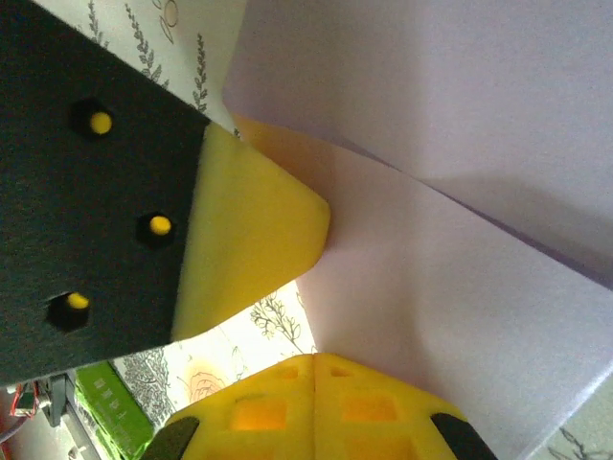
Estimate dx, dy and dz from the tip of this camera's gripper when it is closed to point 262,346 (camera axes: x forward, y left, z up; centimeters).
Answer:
(2.2, 1.6, 0.0)

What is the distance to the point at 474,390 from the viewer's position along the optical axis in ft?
0.241

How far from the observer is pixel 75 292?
0.173 feet

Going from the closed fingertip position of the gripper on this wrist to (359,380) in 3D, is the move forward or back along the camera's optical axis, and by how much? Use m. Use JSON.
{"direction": "back", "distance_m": 0.018}

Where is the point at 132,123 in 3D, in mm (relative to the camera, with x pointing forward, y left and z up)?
(52, 25, 15)

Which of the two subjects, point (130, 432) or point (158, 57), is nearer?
point (158, 57)

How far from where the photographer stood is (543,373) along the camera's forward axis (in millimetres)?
65

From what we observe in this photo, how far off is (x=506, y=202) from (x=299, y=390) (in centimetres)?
5.1

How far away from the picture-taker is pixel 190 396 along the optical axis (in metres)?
0.155

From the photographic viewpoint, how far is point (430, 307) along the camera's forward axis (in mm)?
76

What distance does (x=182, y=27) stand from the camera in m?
0.110

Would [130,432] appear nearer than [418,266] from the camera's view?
No

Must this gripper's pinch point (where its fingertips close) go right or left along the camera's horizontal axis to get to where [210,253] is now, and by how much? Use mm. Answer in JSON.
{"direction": "left", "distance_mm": 17}

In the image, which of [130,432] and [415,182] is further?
[130,432]

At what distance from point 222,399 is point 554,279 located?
0.061 m

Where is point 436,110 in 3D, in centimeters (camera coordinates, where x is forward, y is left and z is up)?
(6.8, -2.3, 2.2)

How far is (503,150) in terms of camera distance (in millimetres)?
62

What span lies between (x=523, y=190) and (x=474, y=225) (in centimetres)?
1.0

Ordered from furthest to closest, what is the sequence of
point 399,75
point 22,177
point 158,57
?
point 158,57 > point 399,75 > point 22,177

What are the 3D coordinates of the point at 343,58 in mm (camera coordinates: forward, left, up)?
(78, -7, 36)

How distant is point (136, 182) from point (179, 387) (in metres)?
0.134

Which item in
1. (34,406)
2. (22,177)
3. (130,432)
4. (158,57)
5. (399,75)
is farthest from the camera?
(34,406)

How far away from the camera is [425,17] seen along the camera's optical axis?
0.066m

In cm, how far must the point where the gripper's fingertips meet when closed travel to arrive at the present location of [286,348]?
1.7

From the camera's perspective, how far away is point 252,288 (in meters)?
0.068

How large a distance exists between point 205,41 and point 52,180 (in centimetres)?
7.2

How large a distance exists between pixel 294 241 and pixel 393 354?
0.035 metres
